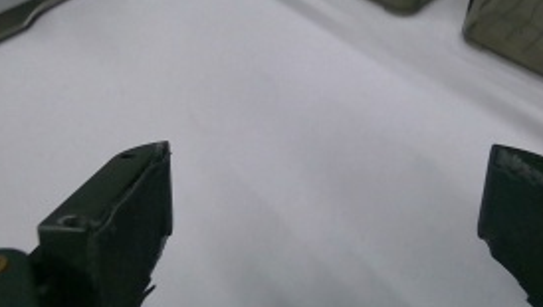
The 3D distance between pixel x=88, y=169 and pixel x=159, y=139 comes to 0.030 m.
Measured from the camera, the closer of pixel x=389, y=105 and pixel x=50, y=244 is pixel x=50, y=244.
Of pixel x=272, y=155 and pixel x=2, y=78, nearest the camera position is pixel x=272, y=155.
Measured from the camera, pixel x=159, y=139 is 0.176 m away.
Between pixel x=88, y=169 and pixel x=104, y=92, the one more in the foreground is pixel x=88, y=169.
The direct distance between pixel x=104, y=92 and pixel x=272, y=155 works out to 0.089 m.
